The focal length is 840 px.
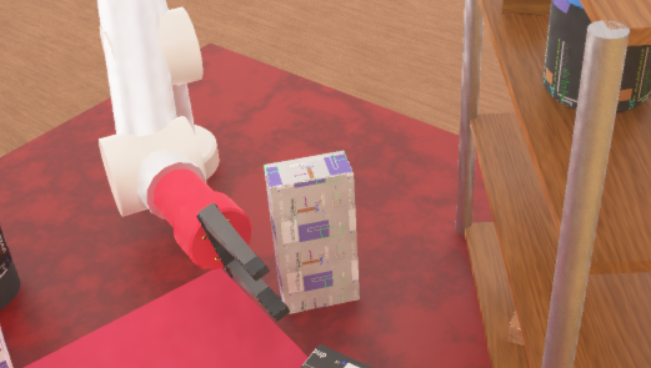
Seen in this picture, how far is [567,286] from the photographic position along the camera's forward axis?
507mm

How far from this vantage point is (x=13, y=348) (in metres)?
0.92

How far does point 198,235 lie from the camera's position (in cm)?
86.2

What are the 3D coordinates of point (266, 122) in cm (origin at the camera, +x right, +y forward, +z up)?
(-8.7, 124.9, 9.1)

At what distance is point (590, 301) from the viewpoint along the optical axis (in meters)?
0.70

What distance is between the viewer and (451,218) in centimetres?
104.7

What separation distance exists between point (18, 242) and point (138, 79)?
0.27 meters

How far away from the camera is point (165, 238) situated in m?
1.05

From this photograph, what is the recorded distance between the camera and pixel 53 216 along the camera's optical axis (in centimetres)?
109.8

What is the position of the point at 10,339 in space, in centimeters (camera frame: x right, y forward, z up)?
(-34.6, 92.7, -17.1)

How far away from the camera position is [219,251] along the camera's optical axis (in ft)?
2.88

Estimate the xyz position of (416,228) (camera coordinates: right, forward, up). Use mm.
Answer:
(112, 1036, -55)

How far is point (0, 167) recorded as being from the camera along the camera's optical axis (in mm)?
1195
